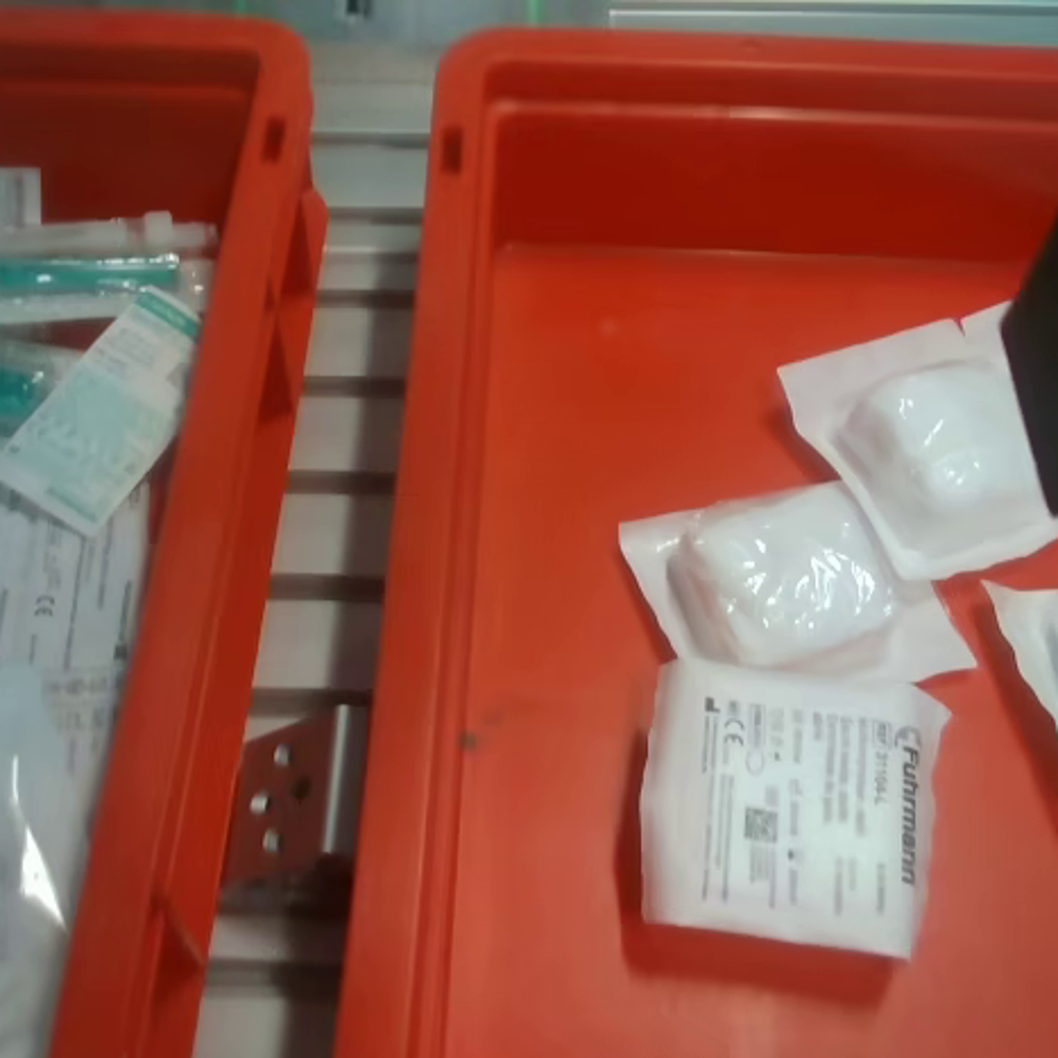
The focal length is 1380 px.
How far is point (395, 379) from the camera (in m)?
0.467
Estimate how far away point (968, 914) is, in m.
0.370
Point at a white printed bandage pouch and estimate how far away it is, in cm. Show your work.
Position in the image: (789, 782)
Opposite edges: (642, 788), (932, 825)
Size in pixels = √((932 − 642)² + (825 − 788)²) = 292 px
Real size ≈ 7.4 cm
Depth = focal length × real size ÷ size in pixels = 1380 × 7.4 ÷ 292 = 35.0 cm
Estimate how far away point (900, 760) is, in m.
0.361
